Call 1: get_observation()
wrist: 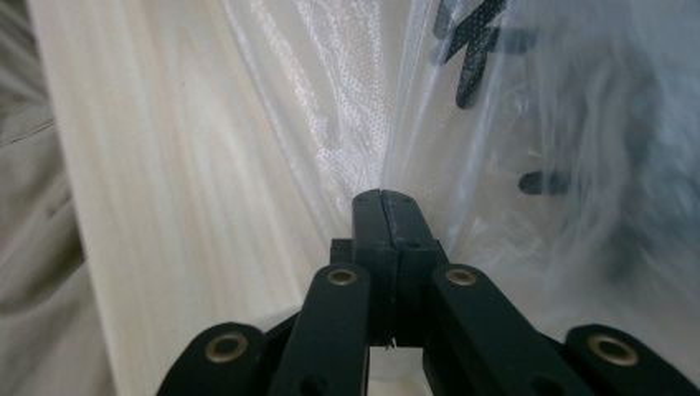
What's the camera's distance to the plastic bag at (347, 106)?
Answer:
5.0 inches
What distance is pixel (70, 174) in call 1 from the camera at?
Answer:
5.8 inches
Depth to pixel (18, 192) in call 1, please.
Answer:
6.7 inches
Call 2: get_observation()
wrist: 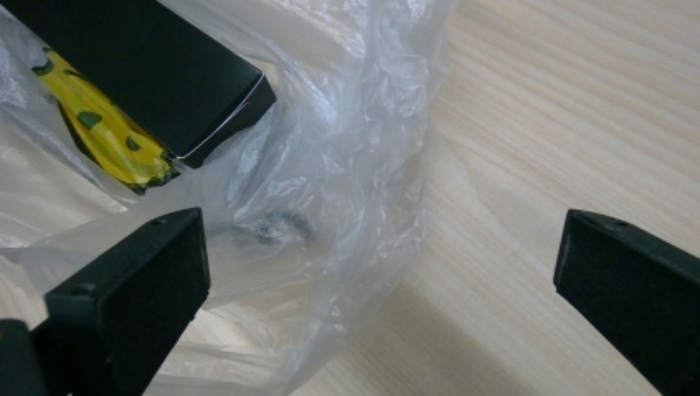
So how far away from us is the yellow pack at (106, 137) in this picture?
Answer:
6.5 inches
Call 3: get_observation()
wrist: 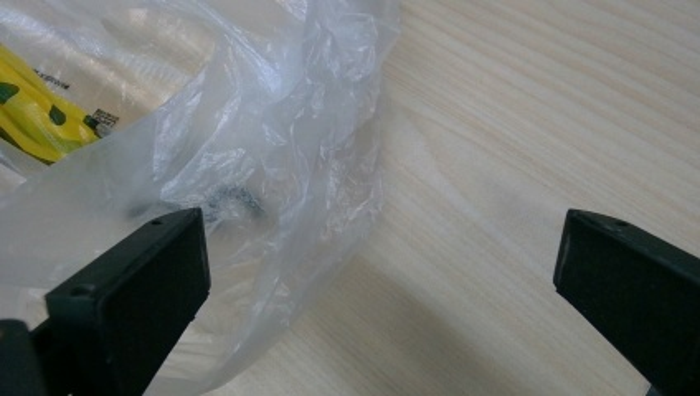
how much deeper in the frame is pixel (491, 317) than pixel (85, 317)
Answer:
3.7 inches
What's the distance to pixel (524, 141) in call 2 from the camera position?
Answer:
7.2 inches
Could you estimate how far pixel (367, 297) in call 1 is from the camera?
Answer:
2.6 inches
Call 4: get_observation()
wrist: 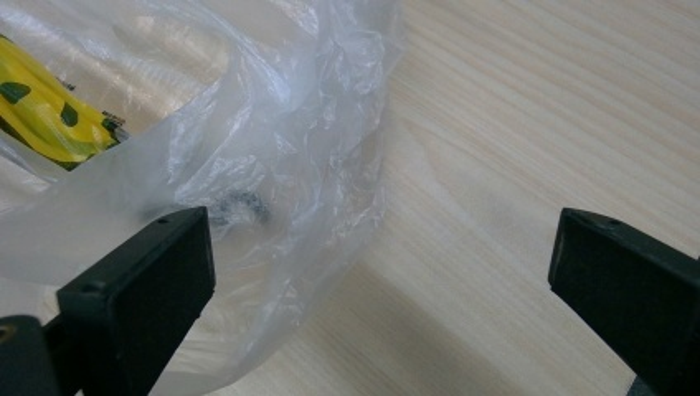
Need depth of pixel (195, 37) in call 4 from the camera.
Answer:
8.1 inches
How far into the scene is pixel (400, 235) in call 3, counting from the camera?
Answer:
6.3 inches
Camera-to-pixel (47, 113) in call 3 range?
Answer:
5.9 inches
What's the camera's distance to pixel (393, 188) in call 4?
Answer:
6.9 inches
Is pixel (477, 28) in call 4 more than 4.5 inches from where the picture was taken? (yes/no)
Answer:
yes
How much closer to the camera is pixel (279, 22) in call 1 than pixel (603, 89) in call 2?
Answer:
2.0 inches
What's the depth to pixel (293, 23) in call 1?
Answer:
5.3 inches
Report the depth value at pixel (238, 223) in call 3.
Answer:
6.3 inches
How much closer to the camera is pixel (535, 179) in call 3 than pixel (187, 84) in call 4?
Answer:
1.3 inches
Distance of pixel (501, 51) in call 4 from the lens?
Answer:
7.8 inches
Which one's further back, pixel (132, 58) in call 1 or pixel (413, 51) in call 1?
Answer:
pixel (132, 58) in call 1
